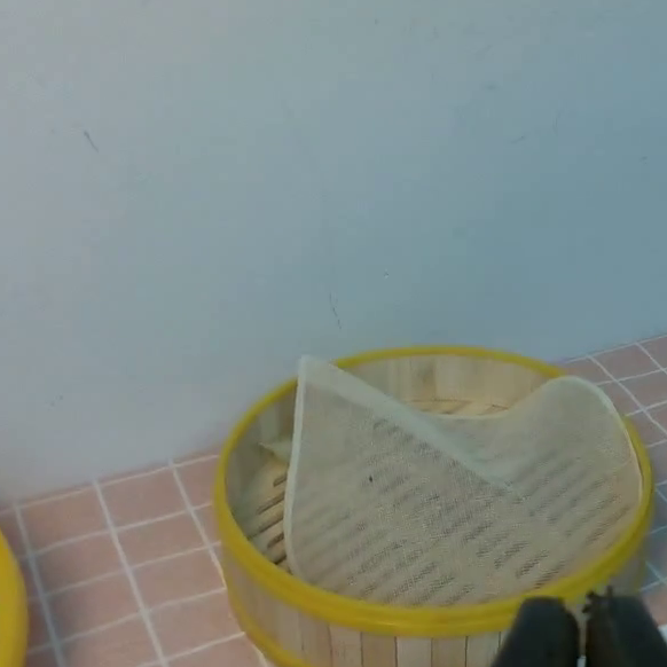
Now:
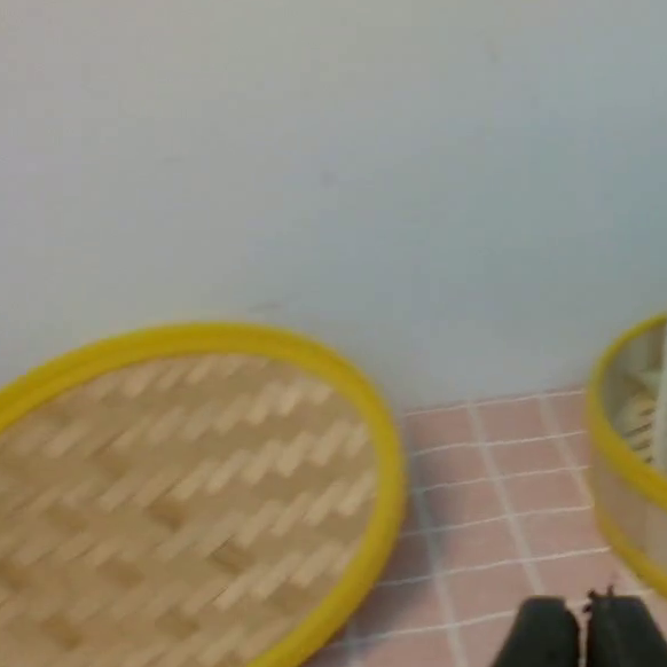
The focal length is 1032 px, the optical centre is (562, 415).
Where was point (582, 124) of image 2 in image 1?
[174, 217]
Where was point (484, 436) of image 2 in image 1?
[112, 521]
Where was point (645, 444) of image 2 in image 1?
[277, 518]
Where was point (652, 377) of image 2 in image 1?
[283, 446]
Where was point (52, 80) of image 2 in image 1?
out of view
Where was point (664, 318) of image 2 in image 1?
[291, 386]
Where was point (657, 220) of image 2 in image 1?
[265, 295]
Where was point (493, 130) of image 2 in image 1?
[78, 231]
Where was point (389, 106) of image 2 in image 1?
out of view
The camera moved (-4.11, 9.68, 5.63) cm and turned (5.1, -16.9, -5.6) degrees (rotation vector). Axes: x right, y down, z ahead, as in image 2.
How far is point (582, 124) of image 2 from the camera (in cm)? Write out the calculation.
Same point in image 1: (174, 217)
Lens distortion: small
Without the rotation = (174, 217) rotated by (-5.1, 16.9, 5.6) degrees = (513, 300)
Parallax in y = 300 - 124 = 176 px
Pixels from centre = 300 - 415 = -115 px
Depth = (focal length * move down - pixels from centre * move ahead) / parallax = (1032 * 9.68 - (-115) * 5.63) / 176 = (9989.76 - (-647.45)) / 176 = 10637.21 / 176 = 60.4 cm
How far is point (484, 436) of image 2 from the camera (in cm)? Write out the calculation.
Same point in image 1: (112, 521)
Lens distortion: small
Without the rotation = (112, 521) rotated by (-5.1, 16.9, 5.6) degrees = (427, 576)
Parallax in y = 576 - 436 = 140 px
Pixels from centre = 576 - 415 = 161 px
Depth = (focal length * move down - pixels from centre * move ahead) / parallax = (1032 * 9.68 - 161 * 5.63) / 140 = (9989.76 - 906.43) / 140 = 9083.33 / 140 = 64.9 cm
